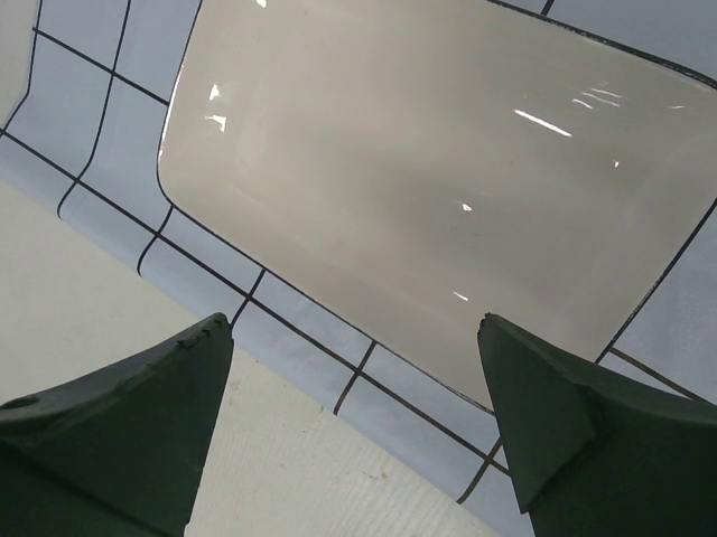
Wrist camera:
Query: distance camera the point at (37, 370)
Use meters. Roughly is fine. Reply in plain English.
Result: Measured from the camera, the point at (37, 370) is 0.39 metres away.
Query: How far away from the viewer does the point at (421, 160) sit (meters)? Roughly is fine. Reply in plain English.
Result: The distance between the camera and the point at (421, 160) comes out to 0.21 metres.
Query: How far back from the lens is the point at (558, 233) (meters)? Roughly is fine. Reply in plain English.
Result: The scene depth at the point at (558, 233) is 0.19 metres.
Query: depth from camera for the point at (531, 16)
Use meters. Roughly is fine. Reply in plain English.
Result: The point at (531, 16) is at a depth of 0.17 metres.
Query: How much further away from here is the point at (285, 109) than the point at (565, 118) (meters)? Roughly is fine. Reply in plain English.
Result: How much farther the point at (285, 109) is than the point at (565, 118) from the camera: 0.06 metres.
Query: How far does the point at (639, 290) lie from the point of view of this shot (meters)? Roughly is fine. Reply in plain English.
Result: Measured from the camera, the point at (639, 290) is 0.17 metres away.
